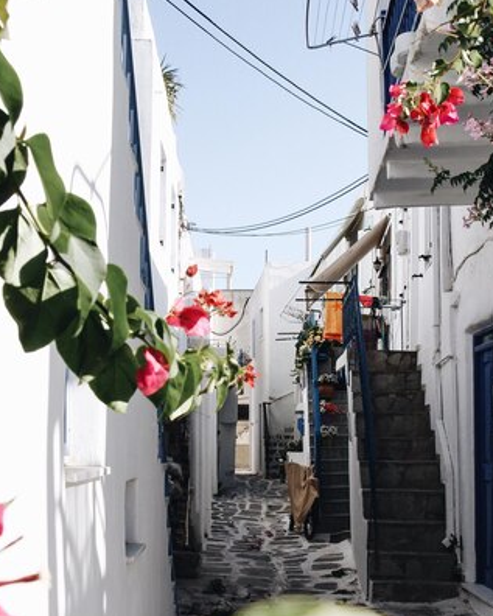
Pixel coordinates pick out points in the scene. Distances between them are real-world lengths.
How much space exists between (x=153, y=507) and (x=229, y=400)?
64.1ft

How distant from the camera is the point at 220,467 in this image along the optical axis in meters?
23.6

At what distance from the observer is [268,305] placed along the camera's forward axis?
32.8 m

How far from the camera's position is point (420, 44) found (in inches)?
208

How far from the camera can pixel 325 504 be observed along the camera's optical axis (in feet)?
46.3

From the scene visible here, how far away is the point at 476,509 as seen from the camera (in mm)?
9032

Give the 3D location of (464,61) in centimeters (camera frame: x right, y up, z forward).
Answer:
(81, 92, 375)

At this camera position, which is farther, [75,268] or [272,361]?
[272,361]

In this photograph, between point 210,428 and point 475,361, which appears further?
point 210,428

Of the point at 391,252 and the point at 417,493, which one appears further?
the point at 391,252

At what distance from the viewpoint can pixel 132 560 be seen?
14.9 feet

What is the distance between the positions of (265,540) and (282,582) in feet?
12.2

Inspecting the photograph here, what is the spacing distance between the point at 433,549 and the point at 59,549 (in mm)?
7258

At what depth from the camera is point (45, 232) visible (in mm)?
1617

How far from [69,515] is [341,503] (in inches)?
445

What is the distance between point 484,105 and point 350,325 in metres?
6.15

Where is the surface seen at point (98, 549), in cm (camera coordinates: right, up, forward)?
(-54, -88, 372)

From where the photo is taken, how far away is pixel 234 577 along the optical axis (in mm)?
10922

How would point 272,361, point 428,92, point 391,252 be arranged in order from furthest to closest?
point 272,361 → point 391,252 → point 428,92

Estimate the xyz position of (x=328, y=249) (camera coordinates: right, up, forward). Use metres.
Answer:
(1.76, 1.24, 21.50)

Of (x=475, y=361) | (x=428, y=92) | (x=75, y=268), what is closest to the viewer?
(x=75, y=268)

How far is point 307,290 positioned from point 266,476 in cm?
1070

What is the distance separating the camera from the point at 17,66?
2487mm
